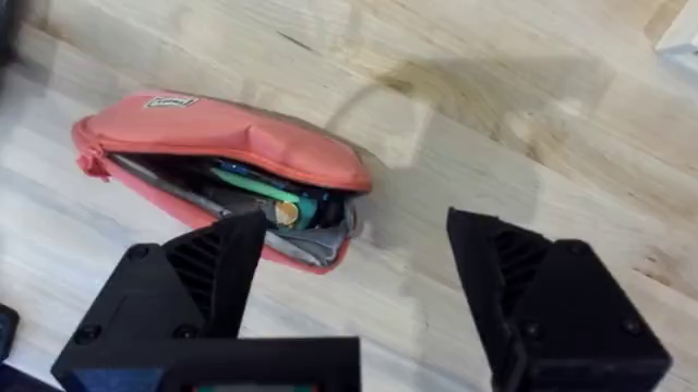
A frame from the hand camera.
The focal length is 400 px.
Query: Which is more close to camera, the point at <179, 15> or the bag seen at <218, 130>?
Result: bag seen at <218, 130>
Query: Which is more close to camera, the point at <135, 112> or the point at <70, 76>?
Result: point at <135, 112>
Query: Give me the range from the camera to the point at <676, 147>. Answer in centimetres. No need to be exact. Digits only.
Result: 33
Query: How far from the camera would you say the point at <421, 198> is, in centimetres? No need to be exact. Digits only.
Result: 36
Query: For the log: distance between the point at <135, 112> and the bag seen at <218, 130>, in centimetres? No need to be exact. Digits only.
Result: 8
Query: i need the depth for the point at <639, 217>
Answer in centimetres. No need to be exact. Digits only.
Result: 34
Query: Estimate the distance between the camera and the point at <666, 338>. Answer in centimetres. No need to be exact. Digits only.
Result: 36
